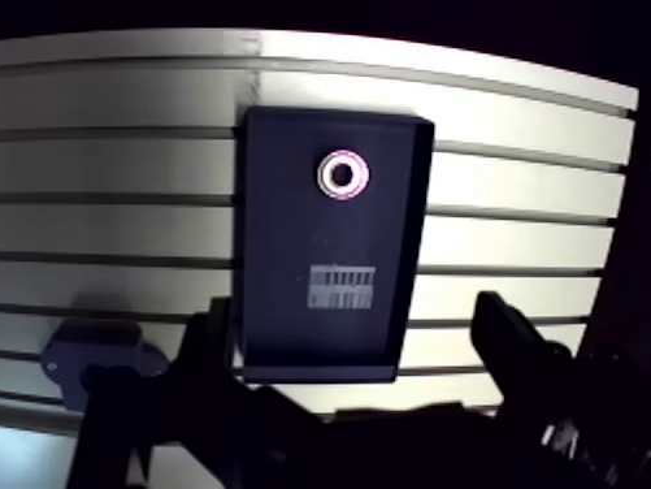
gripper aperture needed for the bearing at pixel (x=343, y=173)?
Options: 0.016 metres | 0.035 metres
0.035 metres

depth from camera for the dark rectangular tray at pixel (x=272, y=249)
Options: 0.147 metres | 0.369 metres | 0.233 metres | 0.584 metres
0.369 metres

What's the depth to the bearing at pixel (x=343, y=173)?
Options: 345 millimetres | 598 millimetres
345 millimetres

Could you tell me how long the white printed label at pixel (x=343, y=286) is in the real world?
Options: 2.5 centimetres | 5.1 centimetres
5.1 centimetres

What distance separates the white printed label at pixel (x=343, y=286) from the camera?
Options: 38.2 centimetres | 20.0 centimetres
38.2 centimetres

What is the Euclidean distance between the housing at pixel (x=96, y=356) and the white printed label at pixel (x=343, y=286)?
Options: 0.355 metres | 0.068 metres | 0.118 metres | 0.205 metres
0.205 metres

